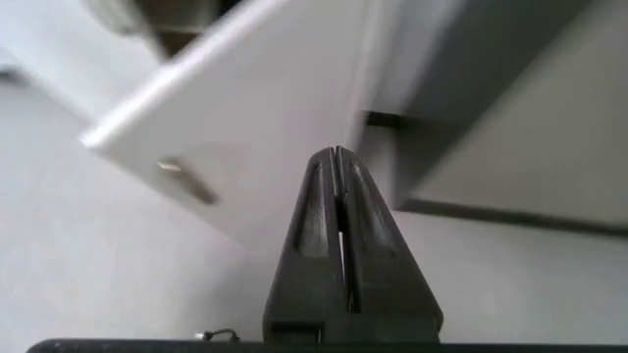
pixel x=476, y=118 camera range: 541 mm
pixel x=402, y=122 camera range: 1049 mm
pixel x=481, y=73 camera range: 538 mm
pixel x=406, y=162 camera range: 964 mm
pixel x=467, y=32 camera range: 595 mm
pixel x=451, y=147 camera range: 638 mm
